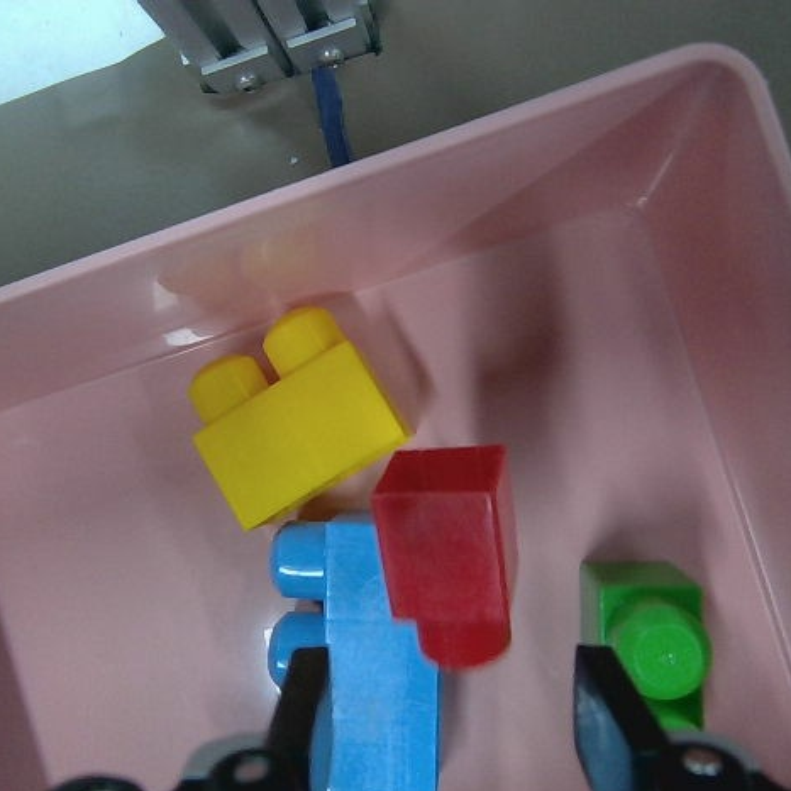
- Work out how the tool tip must move in its own frame to touch the red block near (x=441, y=549). Answer in mm.
- Left: 1 mm / up: 21 mm / forward: 27 mm
- Locate the blue block and estimate the distance from the camera (mm).
- (x=381, y=680), 258 mm
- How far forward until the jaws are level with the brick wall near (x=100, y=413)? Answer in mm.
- No brick wall visible
